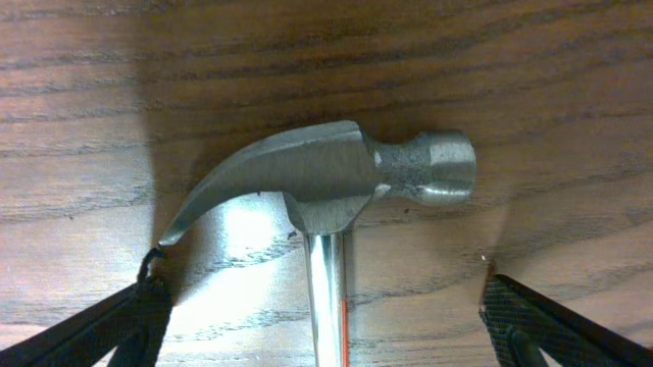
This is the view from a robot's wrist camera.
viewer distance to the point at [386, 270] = 0.094 m
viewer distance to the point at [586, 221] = 0.087 m
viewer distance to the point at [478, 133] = 0.077 m
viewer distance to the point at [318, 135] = 0.066 m
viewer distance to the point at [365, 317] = 0.101 m
